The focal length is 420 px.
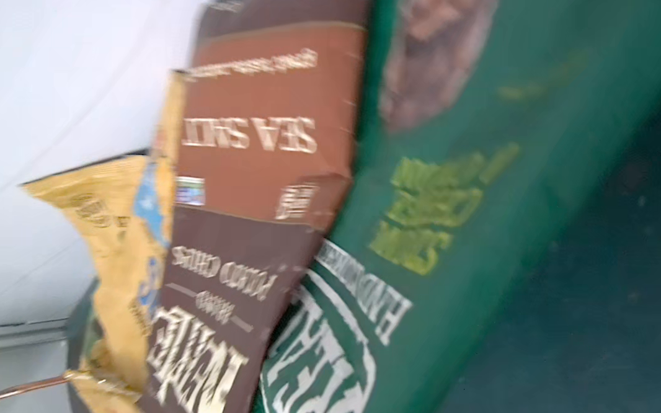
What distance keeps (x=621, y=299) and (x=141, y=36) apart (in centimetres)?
33.4

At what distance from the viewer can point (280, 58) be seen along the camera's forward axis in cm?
23.6

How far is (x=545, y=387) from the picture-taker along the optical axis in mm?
160

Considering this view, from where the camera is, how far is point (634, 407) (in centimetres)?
13.9

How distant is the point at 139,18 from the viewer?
1.022 feet

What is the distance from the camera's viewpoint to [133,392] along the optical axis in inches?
14.37

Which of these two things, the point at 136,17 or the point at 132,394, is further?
the point at 132,394

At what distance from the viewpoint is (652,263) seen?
0.457ft

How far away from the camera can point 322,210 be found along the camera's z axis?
216mm

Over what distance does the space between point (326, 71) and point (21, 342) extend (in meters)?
0.74

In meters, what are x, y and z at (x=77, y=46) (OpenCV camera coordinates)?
(-0.181, -0.105, 0.318)

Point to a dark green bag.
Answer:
(476, 178)

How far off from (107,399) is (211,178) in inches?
10.46

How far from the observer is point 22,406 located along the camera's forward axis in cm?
65.0

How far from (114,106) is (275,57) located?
206mm

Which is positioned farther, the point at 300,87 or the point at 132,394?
the point at 132,394

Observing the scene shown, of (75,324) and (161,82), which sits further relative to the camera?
(75,324)

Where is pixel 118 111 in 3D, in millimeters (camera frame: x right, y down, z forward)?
(-183, -75, 378)
